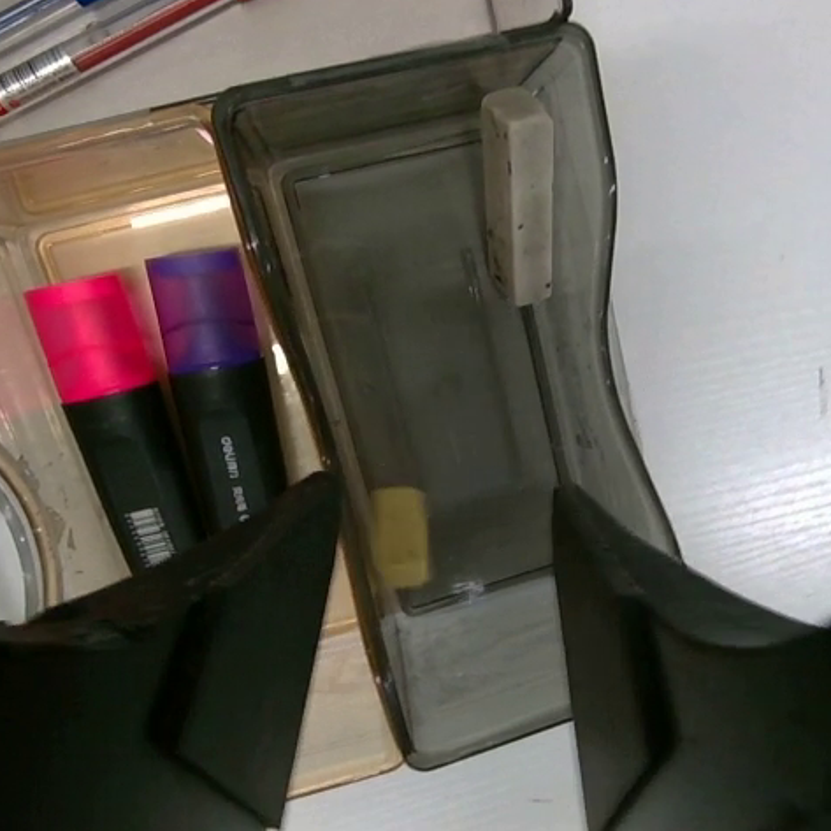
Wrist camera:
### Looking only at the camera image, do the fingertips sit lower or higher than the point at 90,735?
higher

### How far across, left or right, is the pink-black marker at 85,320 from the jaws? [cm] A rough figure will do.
10 cm left

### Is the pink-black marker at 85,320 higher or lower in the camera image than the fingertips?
higher

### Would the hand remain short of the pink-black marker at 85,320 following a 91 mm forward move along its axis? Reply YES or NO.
NO

